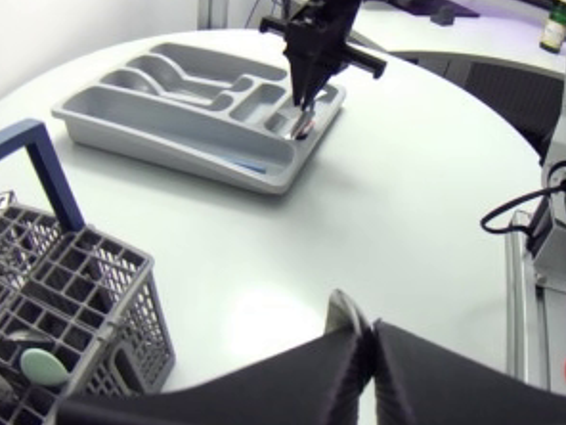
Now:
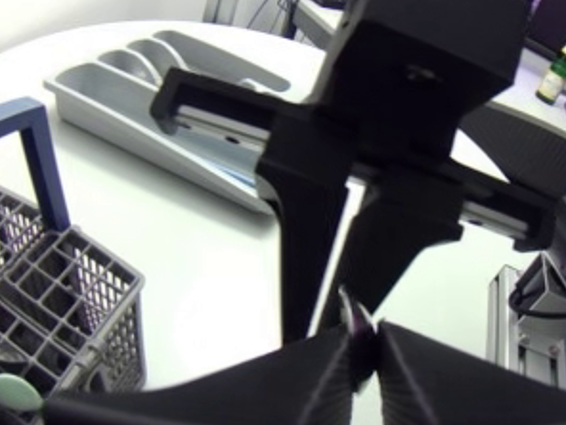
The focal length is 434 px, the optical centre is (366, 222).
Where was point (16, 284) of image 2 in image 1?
[41, 281]
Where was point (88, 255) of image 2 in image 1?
[103, 248]
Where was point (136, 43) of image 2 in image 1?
[135, 60]
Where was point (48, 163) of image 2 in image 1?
[55, 172]
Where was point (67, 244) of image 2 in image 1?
[84, 241]
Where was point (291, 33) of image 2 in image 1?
hidden
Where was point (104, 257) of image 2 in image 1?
[116, 247]
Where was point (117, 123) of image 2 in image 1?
[126, 135]
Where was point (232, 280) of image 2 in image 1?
[249, 259]
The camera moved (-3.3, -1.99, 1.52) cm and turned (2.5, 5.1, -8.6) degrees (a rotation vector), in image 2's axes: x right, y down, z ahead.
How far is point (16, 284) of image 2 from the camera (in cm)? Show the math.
Match in image 1: (41, 281)
Lens distortion: too large to triangulate
Depth by eye ≈ 17.4 cm
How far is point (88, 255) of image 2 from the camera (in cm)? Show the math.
Match in image 1: (103, 248)
Lens distortion: too large to triangulate
Depth by eye ≈ 21.4 cm
